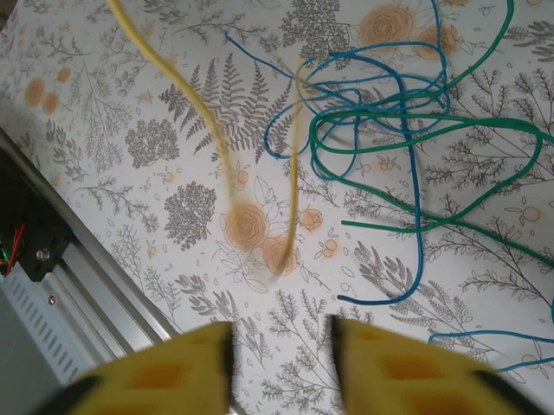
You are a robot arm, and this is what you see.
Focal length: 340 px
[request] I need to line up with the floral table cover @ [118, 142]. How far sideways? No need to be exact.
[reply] Left 17 cm.
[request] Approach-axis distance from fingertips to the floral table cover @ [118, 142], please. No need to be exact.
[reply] Roughly 29 cm.
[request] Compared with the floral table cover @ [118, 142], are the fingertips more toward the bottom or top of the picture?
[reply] Bottom.
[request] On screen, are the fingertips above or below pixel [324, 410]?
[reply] Above.
